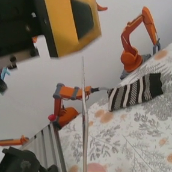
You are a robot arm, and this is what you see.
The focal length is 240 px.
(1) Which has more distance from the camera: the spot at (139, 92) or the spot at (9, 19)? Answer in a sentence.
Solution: The spot at (139, 92) lies farther out.
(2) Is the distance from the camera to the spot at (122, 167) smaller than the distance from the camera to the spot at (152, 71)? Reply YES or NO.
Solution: YES.
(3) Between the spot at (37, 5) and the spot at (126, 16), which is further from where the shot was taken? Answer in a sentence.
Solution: I think the spot at (126, 16).
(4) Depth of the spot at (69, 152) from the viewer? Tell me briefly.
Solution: Close to 600 millimeters.
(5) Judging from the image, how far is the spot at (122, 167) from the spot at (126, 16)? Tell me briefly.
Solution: Around 459 millimeters, point to point.
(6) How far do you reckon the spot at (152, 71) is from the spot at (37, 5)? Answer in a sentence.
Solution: My estimate is 489 millimeters.
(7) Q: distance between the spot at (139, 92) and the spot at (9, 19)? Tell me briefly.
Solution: Somewhere around 441 millimeters.
